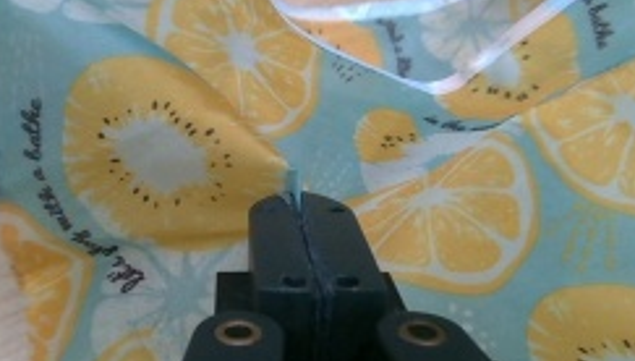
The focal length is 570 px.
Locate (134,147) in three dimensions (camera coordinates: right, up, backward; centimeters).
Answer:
(-4.1, 0.7, -12.3)

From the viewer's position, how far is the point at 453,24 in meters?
0.23

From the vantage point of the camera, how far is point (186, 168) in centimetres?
13.0

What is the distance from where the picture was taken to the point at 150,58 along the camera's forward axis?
121 mm

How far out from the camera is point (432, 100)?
0.20 m

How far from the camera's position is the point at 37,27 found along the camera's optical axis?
10.6 cm

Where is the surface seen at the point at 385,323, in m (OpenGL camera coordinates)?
(0.009, -0.019, -0.076)

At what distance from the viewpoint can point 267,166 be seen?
0.13 meters

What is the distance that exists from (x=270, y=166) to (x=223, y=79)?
4.1 centimetres

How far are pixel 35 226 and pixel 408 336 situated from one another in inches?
4.23

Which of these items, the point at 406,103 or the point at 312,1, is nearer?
the point at 406,103

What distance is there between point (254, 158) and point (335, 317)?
2.33 inches

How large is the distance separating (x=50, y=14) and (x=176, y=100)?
0.102 ft

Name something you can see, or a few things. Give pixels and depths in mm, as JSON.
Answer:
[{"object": "fabric", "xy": [155, 153], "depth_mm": 126}]

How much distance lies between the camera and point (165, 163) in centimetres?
12.8

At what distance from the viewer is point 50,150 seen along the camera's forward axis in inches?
4.78

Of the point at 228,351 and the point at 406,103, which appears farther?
the point at 406,103
